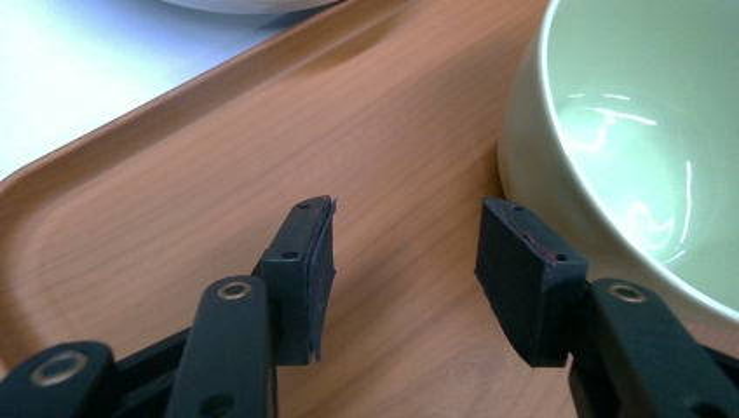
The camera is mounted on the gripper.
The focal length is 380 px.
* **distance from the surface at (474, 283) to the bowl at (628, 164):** 8.6 cm
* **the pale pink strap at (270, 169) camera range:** not in frame
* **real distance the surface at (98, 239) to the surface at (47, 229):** 1.6 cm
